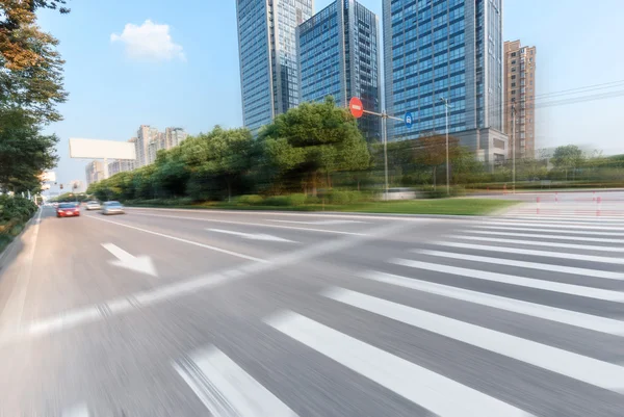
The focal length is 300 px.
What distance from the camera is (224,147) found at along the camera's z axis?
32.5 m

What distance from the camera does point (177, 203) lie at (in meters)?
43.0

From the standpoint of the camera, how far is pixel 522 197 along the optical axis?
27891 mm

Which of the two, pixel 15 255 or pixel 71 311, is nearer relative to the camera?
pixel 71 311

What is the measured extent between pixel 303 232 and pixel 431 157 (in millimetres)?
27972

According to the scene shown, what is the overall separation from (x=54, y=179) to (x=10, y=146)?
71739mm

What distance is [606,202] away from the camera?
64.1ft

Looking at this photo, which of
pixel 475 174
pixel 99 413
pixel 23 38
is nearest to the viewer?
pixel 99 413

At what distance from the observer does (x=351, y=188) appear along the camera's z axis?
26156 millimetres

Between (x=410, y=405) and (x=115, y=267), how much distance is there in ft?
21.8

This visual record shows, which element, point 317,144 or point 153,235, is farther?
point 317,144

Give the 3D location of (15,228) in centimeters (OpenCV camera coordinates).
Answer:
(-1428, 95, 1435)

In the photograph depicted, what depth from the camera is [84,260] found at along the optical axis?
7.39m

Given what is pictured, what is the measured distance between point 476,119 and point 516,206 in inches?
2524

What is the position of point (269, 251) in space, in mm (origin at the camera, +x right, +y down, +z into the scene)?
(-1068, 1081, 7566)

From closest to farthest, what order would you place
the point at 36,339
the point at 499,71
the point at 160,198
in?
the point at 36,339 < the point at 160,198 < the point at 499,71

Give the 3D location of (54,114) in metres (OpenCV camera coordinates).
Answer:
(-12.31, -4.48, 14.27)

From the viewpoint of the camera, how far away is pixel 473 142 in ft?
214

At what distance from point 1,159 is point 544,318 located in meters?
25.8

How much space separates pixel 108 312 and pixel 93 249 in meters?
6.42

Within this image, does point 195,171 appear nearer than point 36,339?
No

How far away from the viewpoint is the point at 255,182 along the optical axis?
31766 mm

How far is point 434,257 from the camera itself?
623cm
